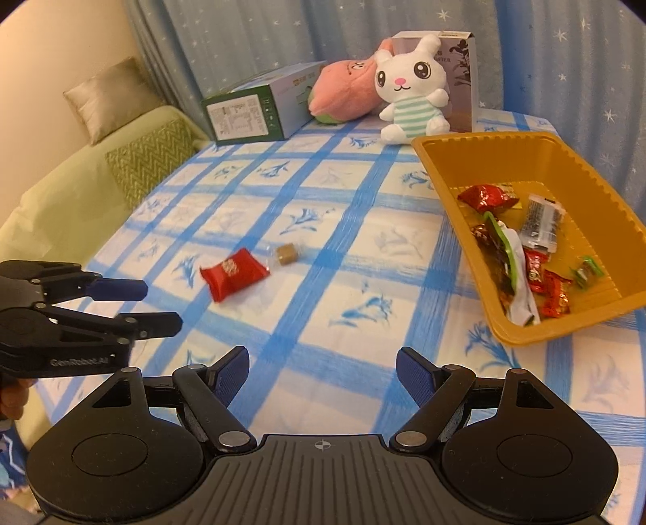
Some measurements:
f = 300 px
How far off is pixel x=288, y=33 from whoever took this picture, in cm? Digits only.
69.1
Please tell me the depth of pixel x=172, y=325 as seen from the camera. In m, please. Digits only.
0.204
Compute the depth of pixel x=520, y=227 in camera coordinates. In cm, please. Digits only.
27.7
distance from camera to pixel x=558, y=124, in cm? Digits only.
46.3
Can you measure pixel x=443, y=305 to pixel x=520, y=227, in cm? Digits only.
13.9
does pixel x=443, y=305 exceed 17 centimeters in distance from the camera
Yep.
